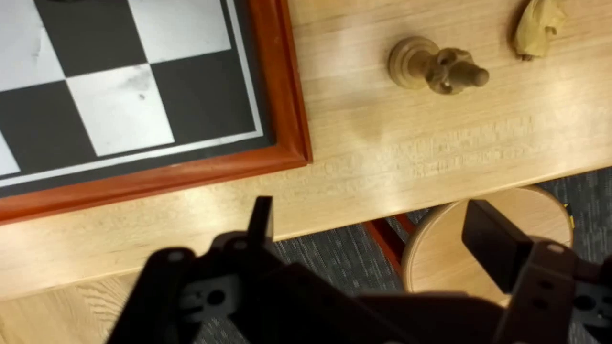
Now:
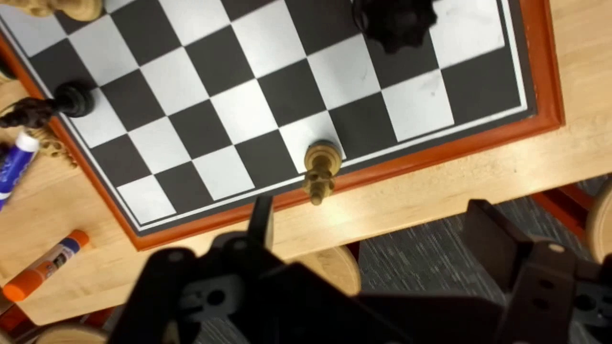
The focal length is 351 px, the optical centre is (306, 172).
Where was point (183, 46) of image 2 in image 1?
out of view
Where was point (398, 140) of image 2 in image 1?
[99, 154]
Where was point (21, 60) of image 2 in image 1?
out of view
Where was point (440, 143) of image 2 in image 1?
[159, 165]
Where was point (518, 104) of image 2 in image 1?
[252, 128]
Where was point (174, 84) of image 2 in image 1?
out of view
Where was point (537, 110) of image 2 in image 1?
[275, 139]
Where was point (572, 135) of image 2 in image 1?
[327, 175]
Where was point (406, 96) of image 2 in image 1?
[104, 93]
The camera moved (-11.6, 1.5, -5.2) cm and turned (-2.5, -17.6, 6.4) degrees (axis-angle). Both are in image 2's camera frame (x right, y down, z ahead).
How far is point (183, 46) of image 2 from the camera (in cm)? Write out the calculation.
Match in image 1: out of view, so can't triangulate
Estimated depth ≈ 25.3 cm
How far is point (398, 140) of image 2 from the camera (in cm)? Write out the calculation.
Match in image 1: (99, 154)
Lens distortion: small
Without the rotation = (99, 154) rotated by (2.5, 17.6, -6.4) degrees = (224, 156)
Disparity in x = 224 − 398 = -174 px
Pixels from centre = 224 − 306 = -82 px
Depth = (focal length × move right − pixels from centre × move ahead) ÷ disparity = (351 × (-11.6) − (-82) × (-5.2)) ÷ (-174) = (-4071.6 − 426.4) ÷ (-174) = -4498 ÷ (-174) = 25.9 cm
